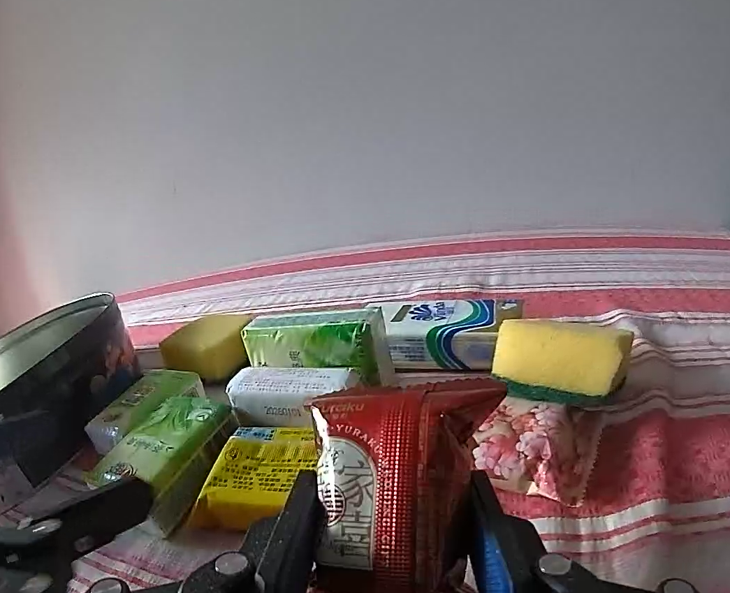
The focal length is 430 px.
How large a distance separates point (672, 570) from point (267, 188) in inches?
23.14

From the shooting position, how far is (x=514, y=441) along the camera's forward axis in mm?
150

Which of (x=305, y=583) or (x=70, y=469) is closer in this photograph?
(x=305, y=583)

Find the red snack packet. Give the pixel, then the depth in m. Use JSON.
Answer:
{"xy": [385, 484], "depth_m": 0.086}

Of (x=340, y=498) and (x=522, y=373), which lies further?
(x=522, y=373)

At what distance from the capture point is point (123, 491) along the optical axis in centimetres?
10.7

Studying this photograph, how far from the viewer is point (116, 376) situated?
252mm

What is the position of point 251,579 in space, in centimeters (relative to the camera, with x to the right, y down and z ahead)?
(-2.2, 5.1, 6.5)

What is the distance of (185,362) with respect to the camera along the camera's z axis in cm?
26.8

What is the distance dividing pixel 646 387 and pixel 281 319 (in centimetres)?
19.2

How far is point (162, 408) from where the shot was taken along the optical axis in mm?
199

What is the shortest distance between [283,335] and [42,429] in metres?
0.166

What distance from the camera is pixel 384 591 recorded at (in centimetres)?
7.7

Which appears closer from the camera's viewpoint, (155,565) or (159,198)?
(155,565)

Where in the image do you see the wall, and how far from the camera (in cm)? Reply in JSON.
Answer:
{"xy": [385, 100], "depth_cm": 50.3}

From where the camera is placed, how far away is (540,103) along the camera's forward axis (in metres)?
0.465

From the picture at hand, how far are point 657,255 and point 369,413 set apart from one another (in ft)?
1.293

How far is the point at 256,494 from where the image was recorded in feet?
0.478

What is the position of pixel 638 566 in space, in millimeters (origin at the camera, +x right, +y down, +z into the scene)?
(89, 83, 97)
